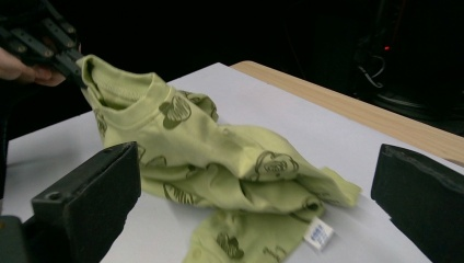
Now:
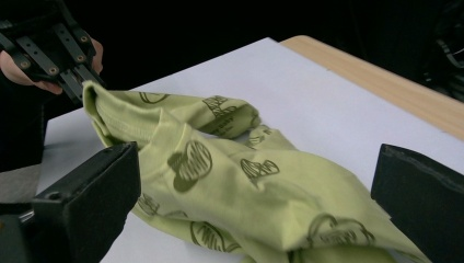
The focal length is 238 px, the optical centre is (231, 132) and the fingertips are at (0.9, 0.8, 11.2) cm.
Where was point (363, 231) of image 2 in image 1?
[292, 161]
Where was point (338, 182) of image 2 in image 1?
[276, 139]
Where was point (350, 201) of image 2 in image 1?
[284, 147]
